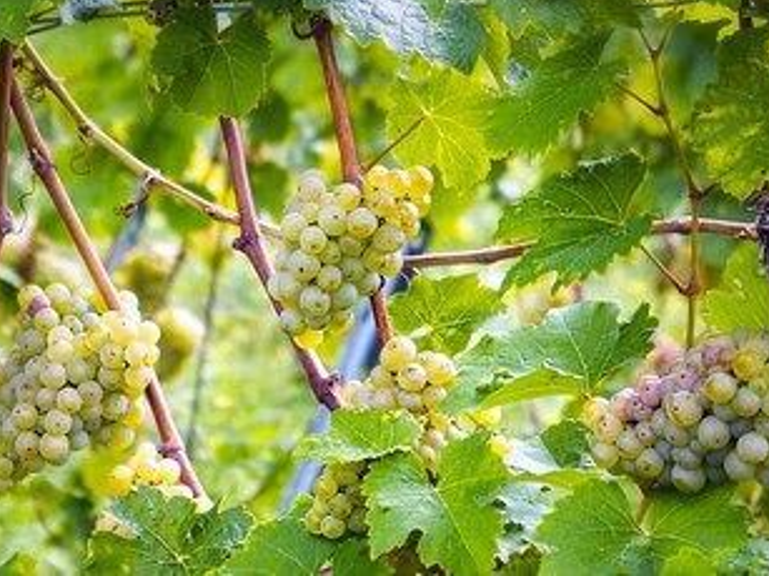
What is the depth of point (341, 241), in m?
2.315
